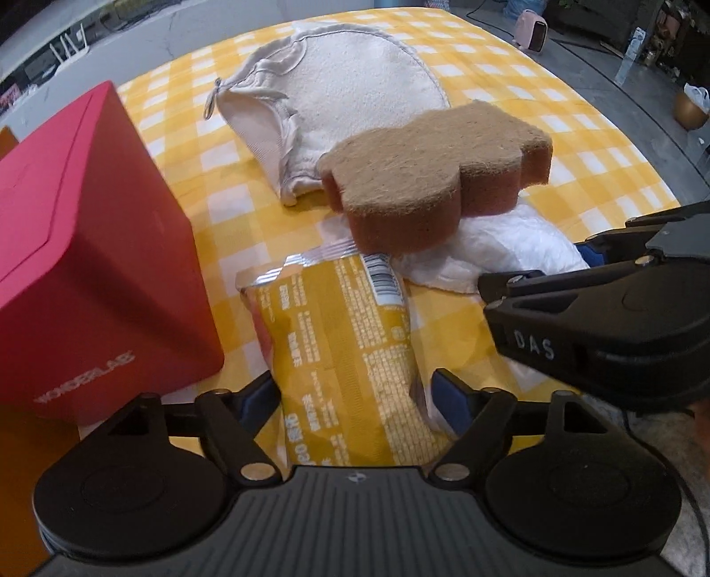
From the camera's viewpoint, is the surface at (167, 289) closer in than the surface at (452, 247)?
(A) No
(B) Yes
(B) Yes
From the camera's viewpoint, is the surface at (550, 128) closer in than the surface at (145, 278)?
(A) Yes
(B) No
(B) No
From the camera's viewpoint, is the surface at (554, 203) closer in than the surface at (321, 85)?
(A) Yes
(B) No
(B) No
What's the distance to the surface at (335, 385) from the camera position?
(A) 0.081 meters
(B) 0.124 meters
(B) 0.124 meters
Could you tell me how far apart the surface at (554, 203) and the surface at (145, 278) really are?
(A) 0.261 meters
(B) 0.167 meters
(A) 0.261 meters
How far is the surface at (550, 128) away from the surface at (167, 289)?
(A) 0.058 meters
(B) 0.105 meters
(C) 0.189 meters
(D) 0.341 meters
(D) 0.341 meters
